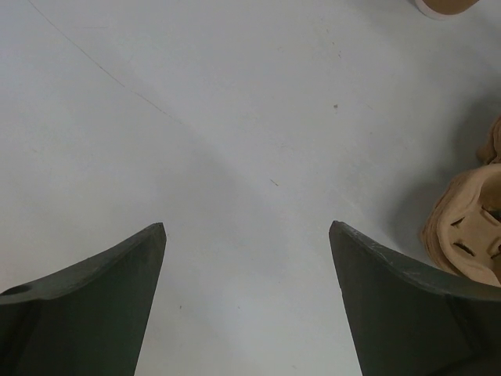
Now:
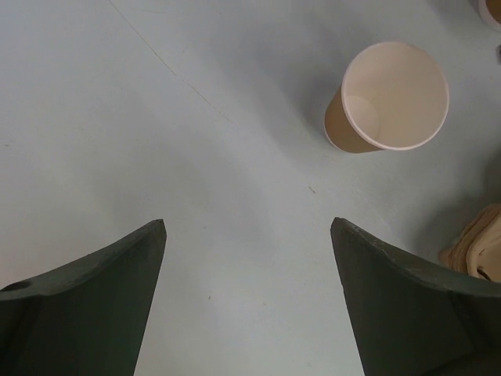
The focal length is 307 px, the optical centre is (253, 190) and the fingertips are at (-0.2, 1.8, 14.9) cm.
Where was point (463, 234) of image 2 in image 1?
[434, 207]
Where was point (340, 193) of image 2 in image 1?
[304, 182]
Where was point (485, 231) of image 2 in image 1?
[453, 200]
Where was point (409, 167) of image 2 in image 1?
[373, 147]
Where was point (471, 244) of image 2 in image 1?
[440, 216]
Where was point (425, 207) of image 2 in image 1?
[396, 186]
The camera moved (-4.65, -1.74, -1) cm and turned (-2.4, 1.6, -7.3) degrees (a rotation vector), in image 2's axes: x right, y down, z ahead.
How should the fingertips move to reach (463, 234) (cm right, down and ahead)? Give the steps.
Match in image 1: (434, 207)
Lens distortion: small
Corrected for the turn = (434, 207) rotated by (2.4, -1.6, 7.3) degrees = (419, 216)
Parallax in x = 419 - 463 = -44 px
Pixels from centre = 419 - 253 = 166 px
Depth = (focal length * move right - pixels from centre * move ahead) / parallax = (307 * (-4.65) - 166 * (-1)) / (-44) = (-1427.55 - (-166)) / (-44) = -1261.55 / (-44) = 28.7 cm
Right of the camera ~ 19.9 cm
Down from the camera ~ 4.2 cm
From the fingertips = (right, down, depth) - fingertips = (19.9, 4.2, 28.7) - (-0.2, 1.8, 14.9) = (20.1, 2.4, 13.8) cm
Would closing now pinch that exact spot? no
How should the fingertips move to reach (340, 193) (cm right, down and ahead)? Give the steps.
Match in image 1: (304, 182)
Lens distortion: small
Corrected for the turn = (304, 182) rotated by (2.4, -1.6, 7.3) degrees = (297, 175)
Parallax in x = 297 - 340 = -43 px
Pixels from centre = 297 - 253 = 44 px
Depth = (focal length * move right - pixels from centre * move ahead) / parallax = (307 * (-4.65) - 44 * (-1)) / (-43) = (-1427.55 - (-44)) / (-43) = -1383.55 / (-43) = 32.2 cm
Right of the camera = (x - centre x) * depth / focal length = (340 - 253) * 32.2 / 307 = 9.1 cm
Down from the camera = (y - centre y) * depth / focal length = (193 - 190) * 32.2 / 307 = 0.3 cm
From the fingertips = (right, down, depth) - fingertips = (9.1, 0.3, 32.2) - (-0.2, 1.8, 14.9) = (9.3, -1.5, 17.3) cm
Would closing now pinch that exact spot? no
